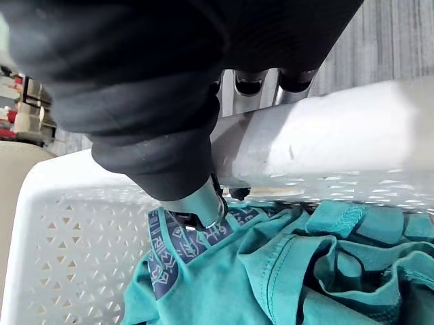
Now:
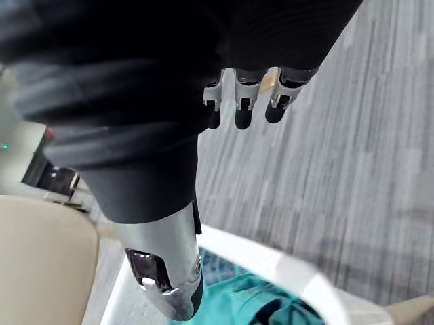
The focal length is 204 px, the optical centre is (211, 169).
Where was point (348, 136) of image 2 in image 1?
hidden
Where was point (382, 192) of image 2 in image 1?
hidden
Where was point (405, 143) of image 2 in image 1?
[346, 51]
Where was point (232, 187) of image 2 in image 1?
hidden
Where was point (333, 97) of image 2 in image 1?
hidden
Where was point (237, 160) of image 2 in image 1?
hidden
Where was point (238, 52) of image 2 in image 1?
on the gripper
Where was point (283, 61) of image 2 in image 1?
on the gripper
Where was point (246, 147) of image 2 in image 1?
hidden
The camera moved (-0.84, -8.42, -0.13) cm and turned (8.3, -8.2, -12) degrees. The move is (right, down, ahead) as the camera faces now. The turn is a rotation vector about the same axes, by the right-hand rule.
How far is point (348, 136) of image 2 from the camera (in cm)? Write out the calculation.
Match in image 1: hidden, so can't triangulate
Depth by eye ≈ 65.5 cm
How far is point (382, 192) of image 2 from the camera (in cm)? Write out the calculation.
Match in image 1: hidden, so can't triangulate
Depth by eye ≈ 53.2 cm
